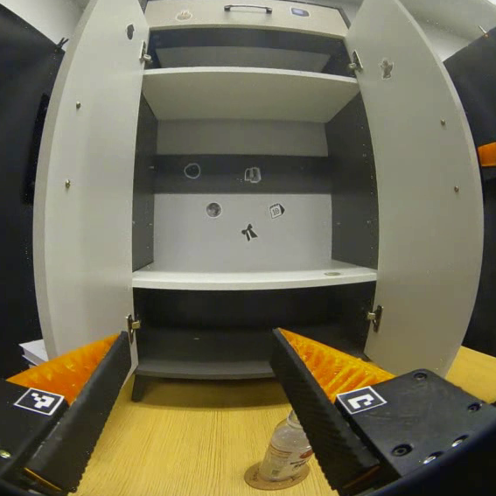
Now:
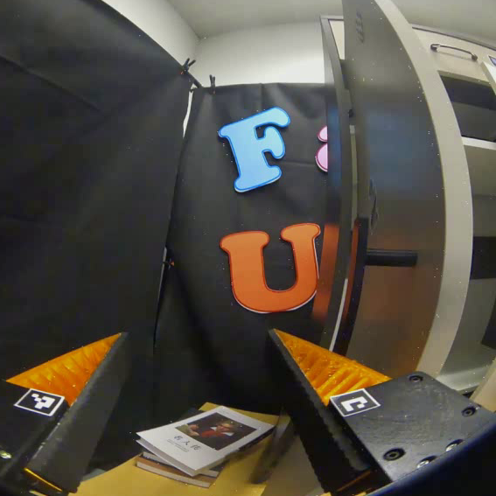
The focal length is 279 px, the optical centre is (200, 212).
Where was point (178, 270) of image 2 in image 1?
hidden
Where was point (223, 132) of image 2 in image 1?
hidden
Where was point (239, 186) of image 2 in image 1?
hidden
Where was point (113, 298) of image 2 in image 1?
[0, 242]
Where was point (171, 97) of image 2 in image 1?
[45, 71]
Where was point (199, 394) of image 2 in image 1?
hidden
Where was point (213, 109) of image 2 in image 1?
hidden
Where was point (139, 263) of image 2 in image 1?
[19, 212]
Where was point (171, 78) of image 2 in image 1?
[46, 55]
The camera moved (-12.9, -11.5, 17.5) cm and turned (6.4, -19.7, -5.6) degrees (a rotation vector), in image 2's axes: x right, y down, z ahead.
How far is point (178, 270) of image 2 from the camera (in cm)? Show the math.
Same point in image 1: hidden, so can't triangulate
Estimated depth ~ 84.3 cm
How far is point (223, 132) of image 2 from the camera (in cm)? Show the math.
Same point in image 1: hidden, so can't triangulate
Estimated depth ~ 92.4 cm
